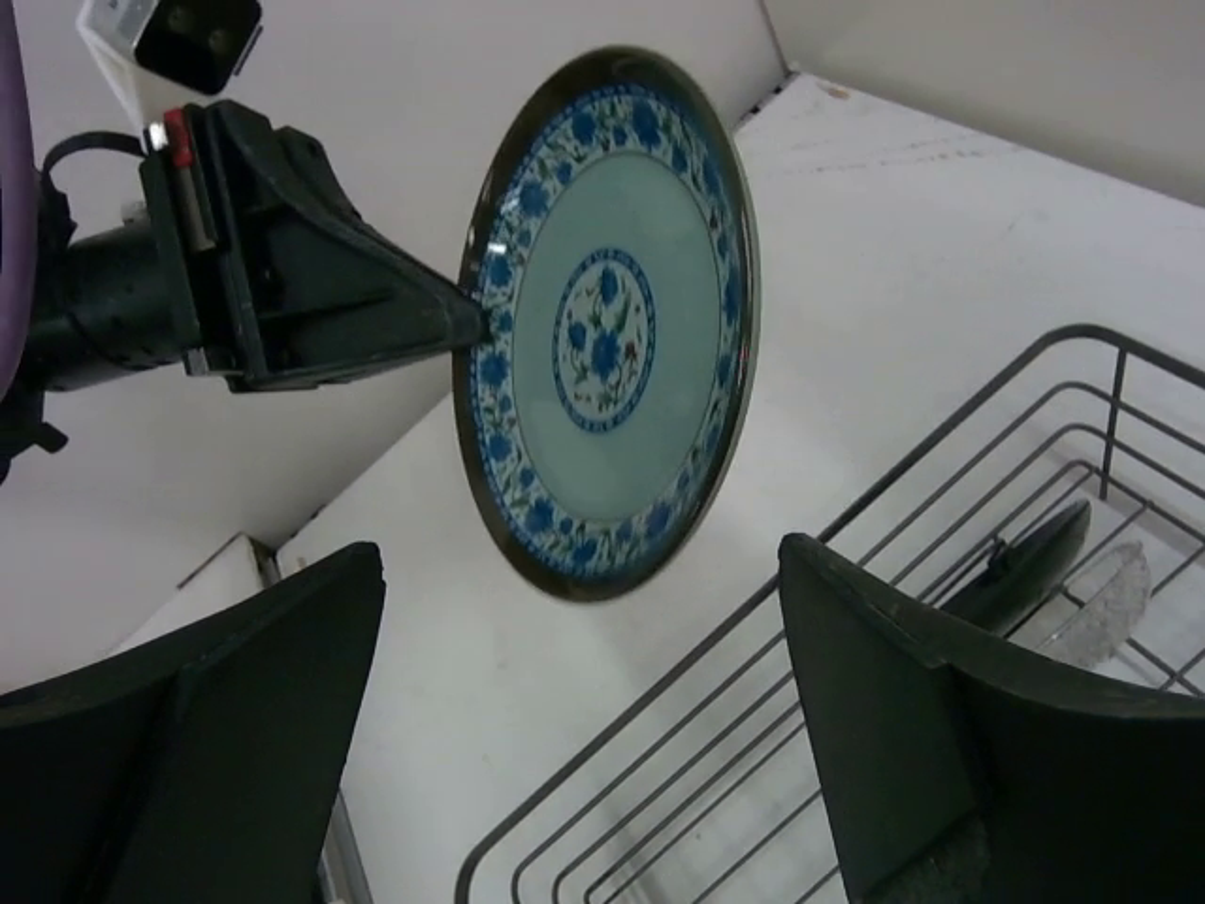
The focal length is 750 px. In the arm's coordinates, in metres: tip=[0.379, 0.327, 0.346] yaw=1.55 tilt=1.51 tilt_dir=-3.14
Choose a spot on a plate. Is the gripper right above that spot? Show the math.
Plate: at (609, 264)
Spot straight below the gripper: (873, 821)
Offset right in the picture ≈ 0.002 m
Offset up in the picture ≈ 0.099 m
Picture right, in the arm's axes = (cos(yaw), sin(yaw)) = (cos(1.55), sin(1.55)) = (0.021, 1.000)
Picture up, in the arm's axes = (-sin(yaw), cos(yaw)) = (-1.000, 0.021)
Move = offset right * picture right + offset up * picture up = 0.002 * (0.021, 1.000) + 0.099 * (-1.000, 0.021) = (-0.099, 0.004) m
Goal = tip + move = (0.379, 0.327) + (-0.099, 0.004) = (0.280, 0.331) m
Distance to move = sqrt((-0.099)^2 + 0.004^2) = 0.099 m
Lined up (within 0.02 m)? 0.099 >= 0.02, so no
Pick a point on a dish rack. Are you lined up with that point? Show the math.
Dish rack: at (691, 801)
Spot straight below the gripper: (873, 821)
Offset right in the picture ≈ -0.098 m
Offset up in the picture ≈ 0.020 m
Picture right, in the arm's axes = (cos(yaw), sin(yaw)) = (cos(1.55), sin(1.55)) = (0.021, 1.000)
Picture up, in the arm's axes = (-sin(yaw), cos(yaw)) = (-1.000, 0.021)
Move = offset right * picture right + offset up * picture up = -0.098 * (0.021, 1.000) + 0.020 * (-1.000, 0.021) = (-0.022, -0.098) m
Goal = tip + move = (0.379, 0.327) + (-0.022, -0.098) = (0.357, 0.229) m
Distance to move = sqrt((-0.022)^2 + (-0.098)^2) = 0.100 m
Lined up (within 0.02 m)? 0.100 >= 0.02, so no
